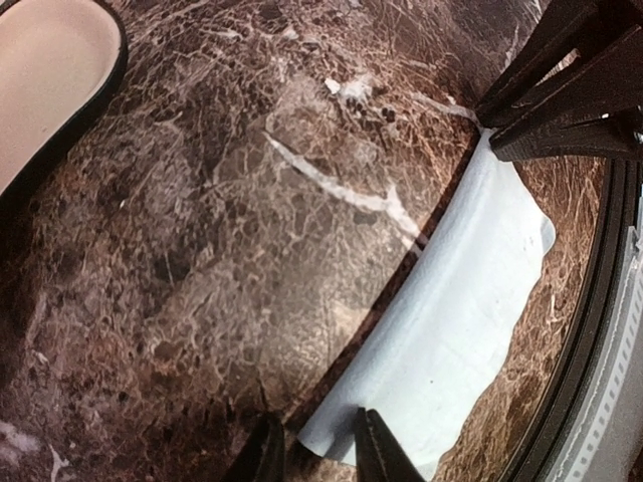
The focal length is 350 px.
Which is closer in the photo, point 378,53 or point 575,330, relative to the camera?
point 378,53

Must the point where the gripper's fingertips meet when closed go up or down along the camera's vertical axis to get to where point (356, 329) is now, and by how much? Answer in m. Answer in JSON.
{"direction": "up", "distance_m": 0.026}

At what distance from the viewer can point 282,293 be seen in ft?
0.326

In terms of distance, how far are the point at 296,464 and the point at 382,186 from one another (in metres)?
0.097

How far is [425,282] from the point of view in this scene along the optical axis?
0.372ft

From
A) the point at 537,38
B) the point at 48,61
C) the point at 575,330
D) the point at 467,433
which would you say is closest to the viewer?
the point at 48,61

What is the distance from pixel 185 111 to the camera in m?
0.092

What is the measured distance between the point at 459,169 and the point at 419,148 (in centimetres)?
2.1

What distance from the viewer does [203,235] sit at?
0.093 m

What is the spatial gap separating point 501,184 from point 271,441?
13.1 centimetres

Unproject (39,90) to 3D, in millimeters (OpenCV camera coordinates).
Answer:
(-79, -44, 71)

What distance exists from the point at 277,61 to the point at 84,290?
9.2 centimetres

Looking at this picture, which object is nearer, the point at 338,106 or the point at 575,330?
the point at 338,106

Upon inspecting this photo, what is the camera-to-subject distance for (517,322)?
135 mm

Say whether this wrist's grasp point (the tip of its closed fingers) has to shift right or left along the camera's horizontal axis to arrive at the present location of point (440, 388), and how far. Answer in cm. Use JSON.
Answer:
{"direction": "right", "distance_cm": 4.5}

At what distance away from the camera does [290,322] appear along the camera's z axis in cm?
9.9

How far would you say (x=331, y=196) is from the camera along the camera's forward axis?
0.106 m

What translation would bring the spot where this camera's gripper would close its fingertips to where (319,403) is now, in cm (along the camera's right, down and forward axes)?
(0.0, -0.3, 0.9)

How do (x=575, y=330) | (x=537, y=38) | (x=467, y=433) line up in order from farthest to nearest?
(x=575, y=330), (x=467, y=433), (x=537, y=38)

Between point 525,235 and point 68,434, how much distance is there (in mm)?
191

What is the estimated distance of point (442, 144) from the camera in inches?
4.90

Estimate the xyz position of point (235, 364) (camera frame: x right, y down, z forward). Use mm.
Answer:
(-22, 35, 93)

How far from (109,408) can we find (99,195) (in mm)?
61

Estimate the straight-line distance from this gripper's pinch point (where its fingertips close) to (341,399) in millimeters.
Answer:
11

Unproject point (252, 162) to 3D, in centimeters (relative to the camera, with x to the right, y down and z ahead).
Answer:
(-1.8, -2.4, 9.8)

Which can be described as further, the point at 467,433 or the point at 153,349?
the point at 467,433

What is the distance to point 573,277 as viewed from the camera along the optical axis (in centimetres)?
15.5
